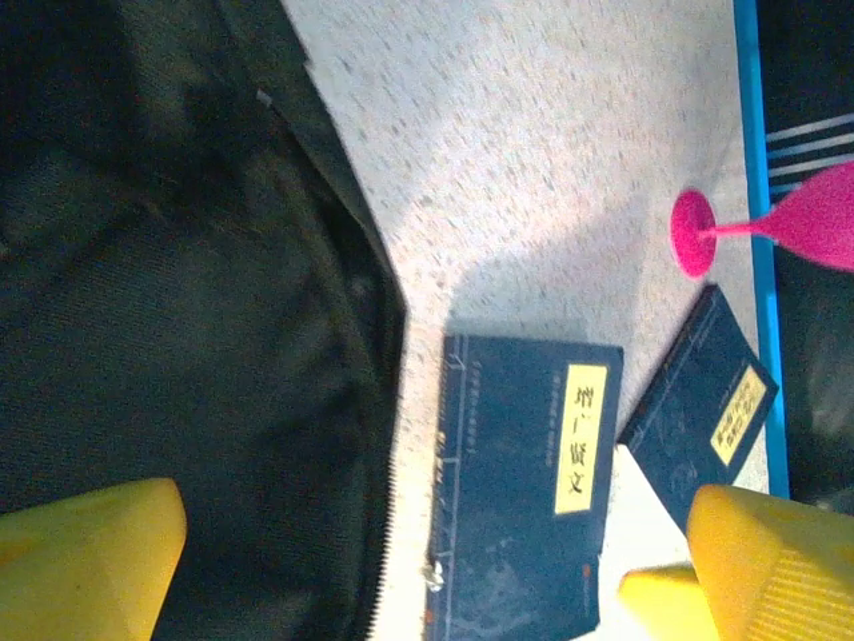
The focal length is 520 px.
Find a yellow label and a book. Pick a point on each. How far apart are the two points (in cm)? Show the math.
Yellow label: at (585, 379), depth ≈ 32.8 cm
Book: at (529, 406), depth ≈ 30.3 cm
Difference across the image ≈ 4.2 cm
Depth difference = 32.8 - 30.3 = 2.5 cm
Total distance = √(difference across the image² + depth difference²) = √(4.2² + 2.5²) = 4.9 cm
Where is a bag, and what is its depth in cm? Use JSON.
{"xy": [203, 306], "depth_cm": 15.2}
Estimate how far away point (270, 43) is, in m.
0.157
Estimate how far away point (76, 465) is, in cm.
13.6
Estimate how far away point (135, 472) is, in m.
0.143
